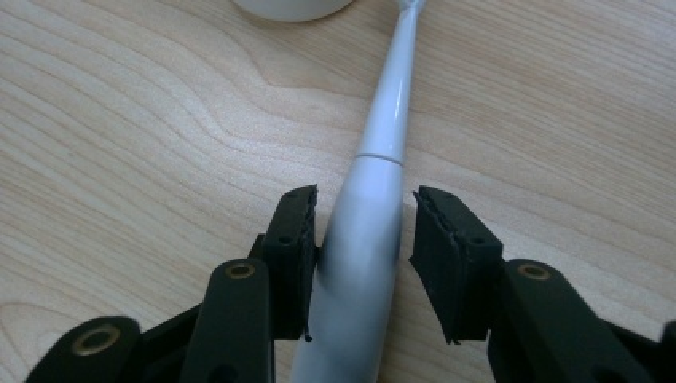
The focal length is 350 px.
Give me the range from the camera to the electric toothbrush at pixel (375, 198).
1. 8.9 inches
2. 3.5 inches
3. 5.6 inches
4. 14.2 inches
2
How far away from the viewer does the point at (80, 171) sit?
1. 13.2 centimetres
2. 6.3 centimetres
1
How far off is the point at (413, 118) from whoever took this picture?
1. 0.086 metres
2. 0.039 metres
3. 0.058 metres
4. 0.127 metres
4
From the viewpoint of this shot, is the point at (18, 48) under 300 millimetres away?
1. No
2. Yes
2
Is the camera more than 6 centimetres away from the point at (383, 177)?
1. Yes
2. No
1
